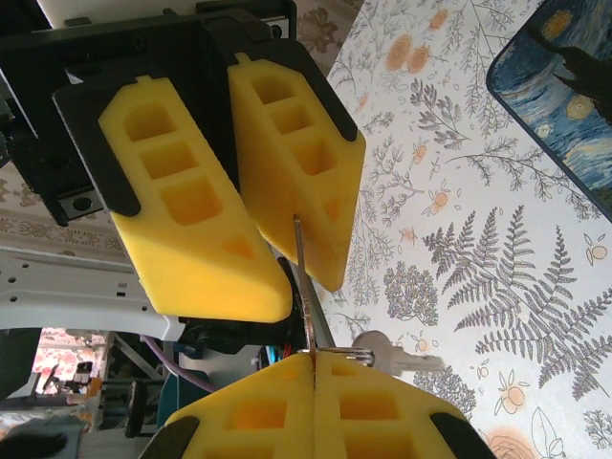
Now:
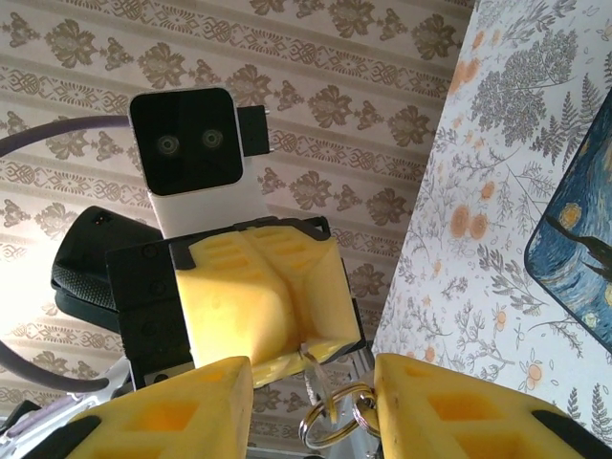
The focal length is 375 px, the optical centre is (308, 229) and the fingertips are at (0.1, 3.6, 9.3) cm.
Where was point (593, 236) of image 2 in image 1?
[575, 46]
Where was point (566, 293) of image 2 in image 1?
[526, 106]
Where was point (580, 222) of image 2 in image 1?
[566, 31]
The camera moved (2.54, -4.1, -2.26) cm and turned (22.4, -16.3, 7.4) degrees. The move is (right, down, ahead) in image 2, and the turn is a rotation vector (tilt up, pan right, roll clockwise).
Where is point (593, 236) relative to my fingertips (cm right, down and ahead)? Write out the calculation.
In image 1: (575, 46)
Lens distortion: small
Corrected for the turn = (575, 46) rotated by (-22.4, 16.3, -7.4) degrees = (700, 138)
Parallax in x = 700 − 593 = 107 px
Pixels from centre = 700 − 308 = 392 px
Depth = (focal length × move right − pixels from centre × move ahead) / parallax = (375 × 2.54 − 392 × (-2.26)) / 107 = (952.5 − (-885.92)) / 107 = 1838.42 / 107 = 17.2 cm
Right of the camera ≈ 13.3 cm
Down from the camera ≈ 0.3 cm
Offset = (right, down, depth) − fingertips = (13.3, 0.3, 17.2) − (0.1, 3.6, 9.3) = (13.2, -3.3, 7.9) cm
Between the fingers? no
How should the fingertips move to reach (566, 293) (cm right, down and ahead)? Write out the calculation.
In image 1: (526, 106)
Lens distortion: small
Corrected for the turn = (526, 106) rotated by (-22.4, 16.3, -7.4) degrees = (665, 208)
Parallax in x = 665 − 566 = 99 px
Pixels from centre = 665 − 308 = 357 px
Depth = (focal length × move right − pixels from centre × move ahead) / parallax = (375 × 2.54 − 357 × (-2.26)) / 99 = (952.5 − (-806.82)) / 99 = 1759.32 / 99 = 17.8 cm
Right of the camera ≈ 12.4 cm
Down from the camera ≈ 3.1 cm
Offset = (right, down, depth) − fingertips = (12.4, 3.1, 17.8) − (0.1, 3.6, 9.3) = (12.3, -0.5, 8.5) cm
Between the fingers? no
